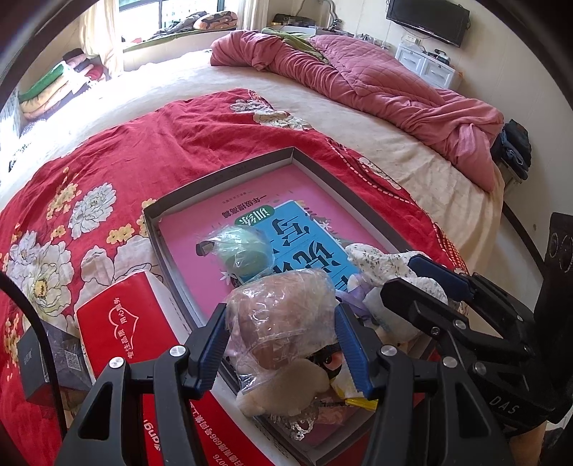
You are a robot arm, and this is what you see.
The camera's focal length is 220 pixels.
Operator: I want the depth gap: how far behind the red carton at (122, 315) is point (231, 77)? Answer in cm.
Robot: 50cm, approximately.
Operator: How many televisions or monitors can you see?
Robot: Just one.
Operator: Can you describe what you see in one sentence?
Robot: My black gripper is holding something brownish in clear plastic over an open box of assorted items, which sits on a bed with a red floral cover.
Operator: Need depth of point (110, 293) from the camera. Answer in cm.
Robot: I'd say 11cm.
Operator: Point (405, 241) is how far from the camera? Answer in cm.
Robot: Depth: 23cm.
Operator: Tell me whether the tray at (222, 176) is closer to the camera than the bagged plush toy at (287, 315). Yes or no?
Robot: No.
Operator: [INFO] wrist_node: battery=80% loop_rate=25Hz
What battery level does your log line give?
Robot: The log line gives a battery level of 80%.
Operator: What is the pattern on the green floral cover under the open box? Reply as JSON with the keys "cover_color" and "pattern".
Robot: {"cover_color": "red, not green", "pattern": "white and yellow flowers"}
